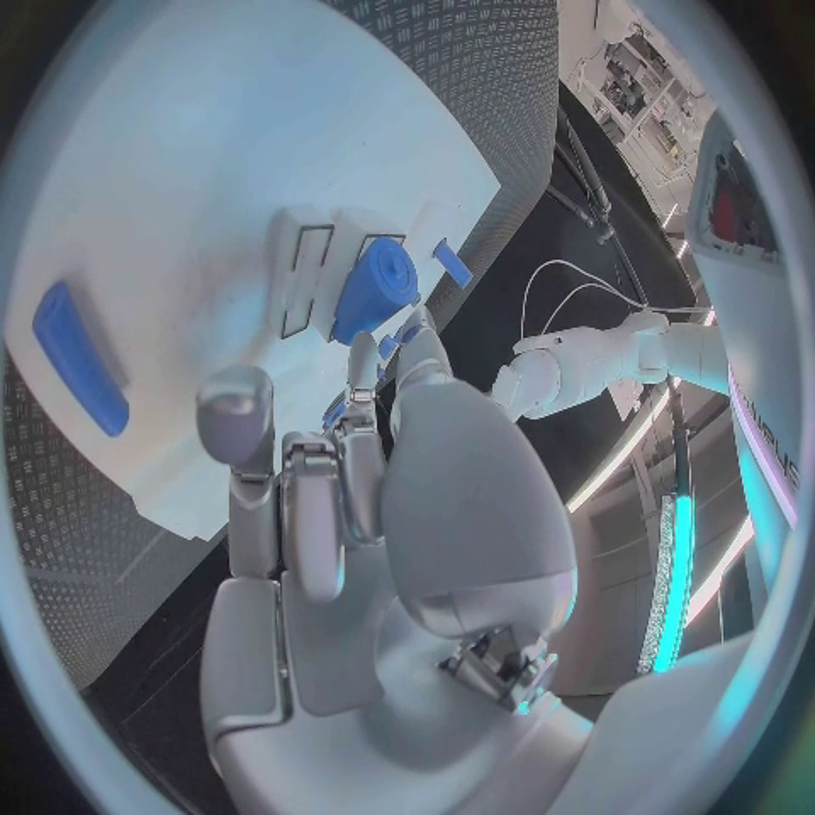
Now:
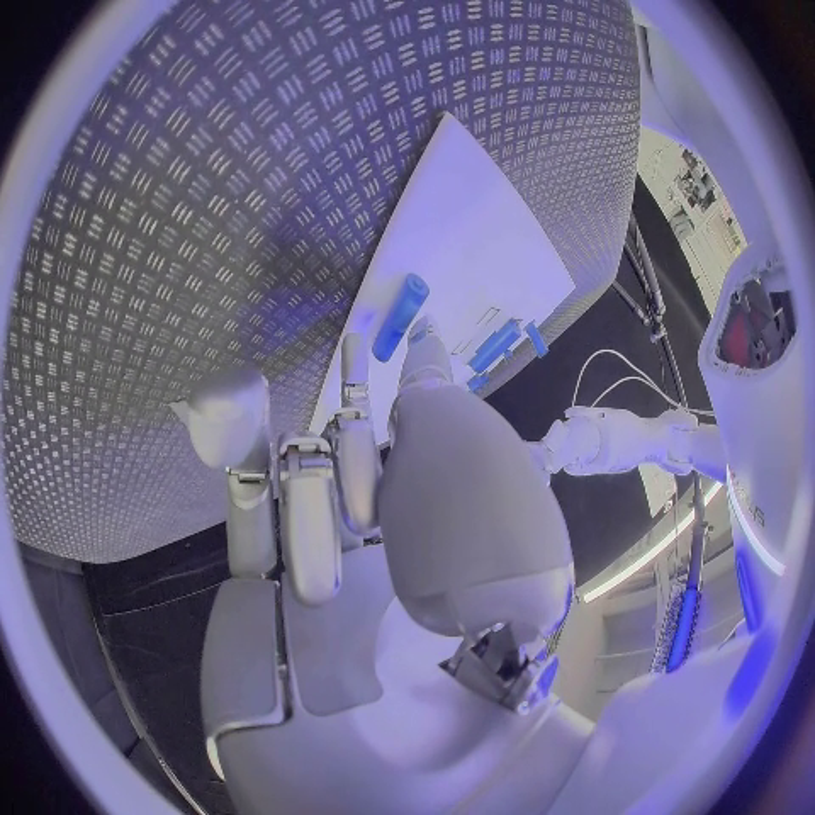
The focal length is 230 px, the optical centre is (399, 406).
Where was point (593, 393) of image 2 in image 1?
[544, 312]
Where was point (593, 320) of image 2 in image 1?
[532, 231]
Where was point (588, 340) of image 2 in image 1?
[529, 254]
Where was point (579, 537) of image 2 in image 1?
[553, 460]
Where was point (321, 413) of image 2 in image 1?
[148, 490]
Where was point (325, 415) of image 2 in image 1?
[154, 489]
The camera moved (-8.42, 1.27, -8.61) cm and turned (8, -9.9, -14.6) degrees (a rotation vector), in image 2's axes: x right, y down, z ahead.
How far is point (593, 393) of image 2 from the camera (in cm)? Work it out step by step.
In image 1: (544, 312)
Lens distortion: too large to triangulate
Estimated depth ≈ 65.2 cm
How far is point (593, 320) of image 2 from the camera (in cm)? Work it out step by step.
In image 1: (532, 231)
Lens distortion: too large to triangulate
Estimated depth ≈ 59.4 cm
